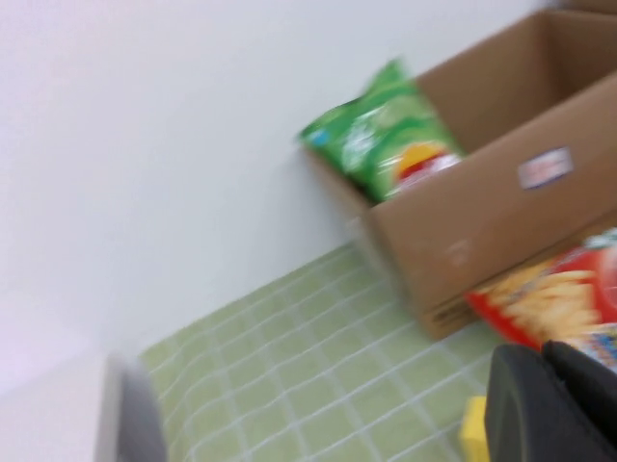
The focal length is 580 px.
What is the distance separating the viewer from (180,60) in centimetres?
57.0

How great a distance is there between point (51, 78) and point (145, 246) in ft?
0.657

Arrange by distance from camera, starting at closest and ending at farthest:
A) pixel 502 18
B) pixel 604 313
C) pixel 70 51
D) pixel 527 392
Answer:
1. pixel 527 392
2. pixel 604 313
3. pixel 70 51
4. pixel 502 18

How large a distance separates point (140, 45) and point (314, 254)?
0.312 metres

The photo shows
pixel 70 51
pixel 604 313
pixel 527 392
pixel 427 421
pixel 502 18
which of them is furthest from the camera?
pixel 502 18

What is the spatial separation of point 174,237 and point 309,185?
166 millimetres

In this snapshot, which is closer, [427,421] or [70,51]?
[427,421]

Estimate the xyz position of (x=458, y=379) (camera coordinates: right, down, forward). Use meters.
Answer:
(0.127, 0.117, 0.486)

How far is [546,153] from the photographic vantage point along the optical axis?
0.459m

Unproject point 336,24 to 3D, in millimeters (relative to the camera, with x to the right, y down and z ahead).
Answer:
(32, -218, 592)

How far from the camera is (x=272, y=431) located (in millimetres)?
520

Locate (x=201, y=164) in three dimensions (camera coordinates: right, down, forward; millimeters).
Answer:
(-111, -81, 626)

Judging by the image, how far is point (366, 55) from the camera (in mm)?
615

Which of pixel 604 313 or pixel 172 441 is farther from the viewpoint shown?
pixel 172 441

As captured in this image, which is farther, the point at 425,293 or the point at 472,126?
the point at 472,126

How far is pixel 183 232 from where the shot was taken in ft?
2.167

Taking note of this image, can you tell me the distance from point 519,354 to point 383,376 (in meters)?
0.431

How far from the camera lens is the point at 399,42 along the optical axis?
618 millimetres

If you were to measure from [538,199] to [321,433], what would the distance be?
26.5 centimetres

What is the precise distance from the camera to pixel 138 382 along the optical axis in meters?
0.729

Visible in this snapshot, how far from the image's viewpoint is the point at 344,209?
22.24 inches

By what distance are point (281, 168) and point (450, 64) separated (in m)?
0.212

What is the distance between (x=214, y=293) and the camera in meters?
0.710
